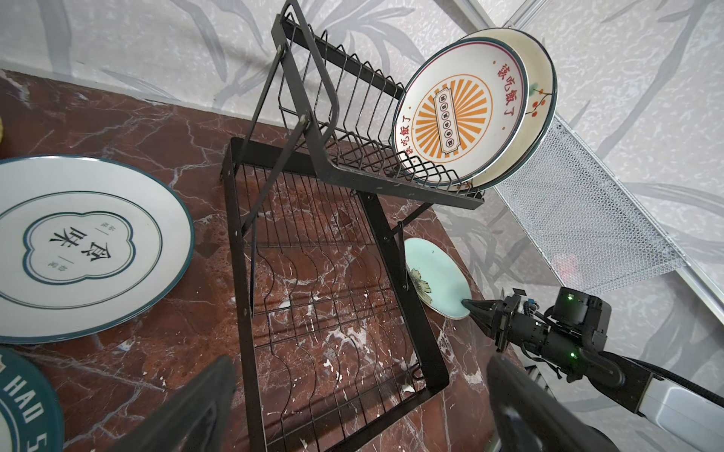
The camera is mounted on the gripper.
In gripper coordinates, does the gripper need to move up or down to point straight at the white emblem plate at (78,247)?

You'd move down.

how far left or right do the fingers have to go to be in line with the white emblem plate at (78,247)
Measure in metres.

0.300 m left, more or less.

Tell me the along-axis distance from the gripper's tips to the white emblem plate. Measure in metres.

Estimated 0.168 m.

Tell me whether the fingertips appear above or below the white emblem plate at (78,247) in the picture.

The fingertips appear below the white emblem plate at (78,247) in the picture.

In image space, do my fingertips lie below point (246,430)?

No.

